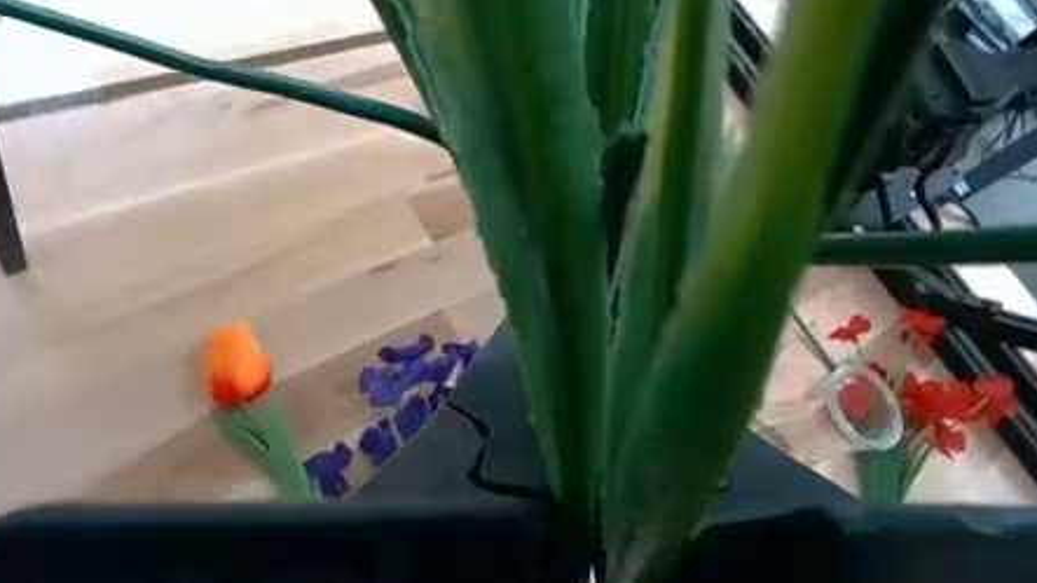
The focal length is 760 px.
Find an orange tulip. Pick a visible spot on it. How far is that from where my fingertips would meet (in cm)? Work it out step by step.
Where the fingertips would meet: at (569, 352), depth ≈ 11.0 cm
Orange tulip: at (237, 361), depth ≈ 40.7 cm
Ahead = object depth - fingertip depth = 40.7 - 11.0 = 29.7 cm
Right of the fingertips ≈ -15.1 cm
Down from the fingertips ≈ 5.7 cm
Straight-line distance = √(ahead² + right² + down²) = √(29.7² + (-15.1)² + 5.7²) = 33.8 cm
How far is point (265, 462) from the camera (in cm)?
40.8
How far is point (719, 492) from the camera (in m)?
0.061
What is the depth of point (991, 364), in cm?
66.3
